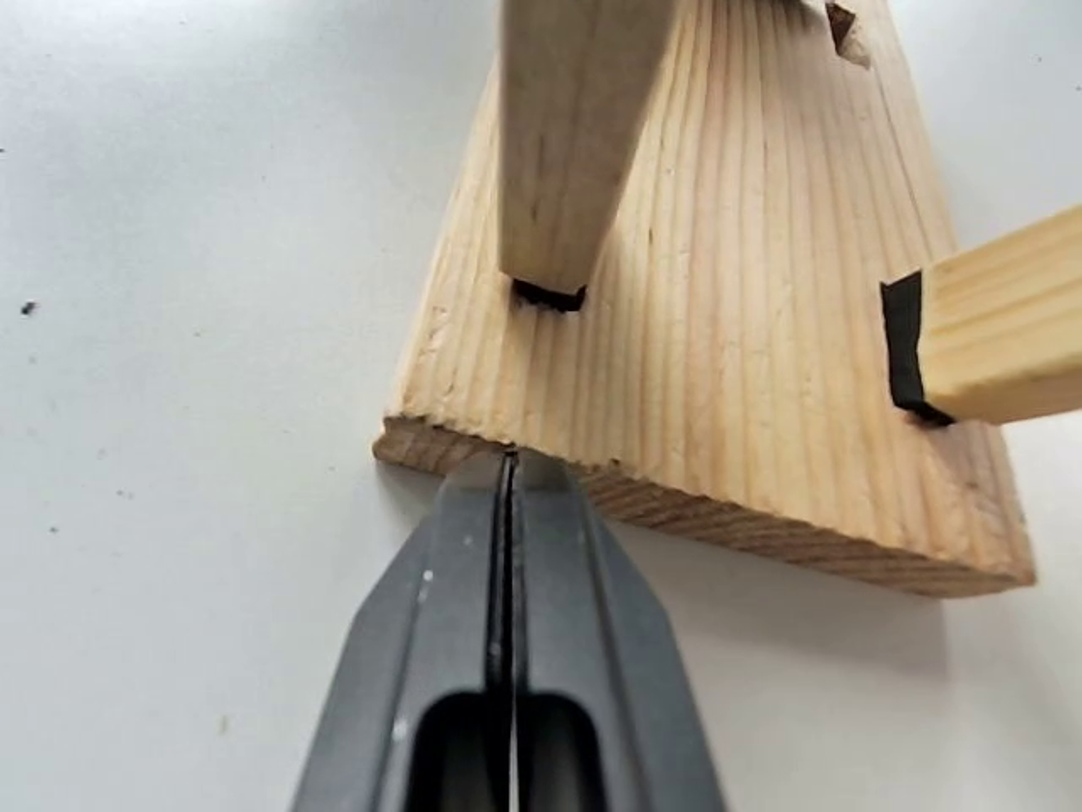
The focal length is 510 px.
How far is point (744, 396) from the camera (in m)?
0.112
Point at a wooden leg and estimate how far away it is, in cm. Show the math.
Location: (1001, 303)
Opposite edges: (1000, 239), (1000, 423)
Size in the image = 423 − 239 = 184 px
Physical size ≈ 4.1 cm
Depth = focal length × physical size ÷ size in the image = 510 × 4.1 ÷ 184 = 11.4 cm
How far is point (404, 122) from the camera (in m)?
0.136
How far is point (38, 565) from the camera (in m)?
0.083
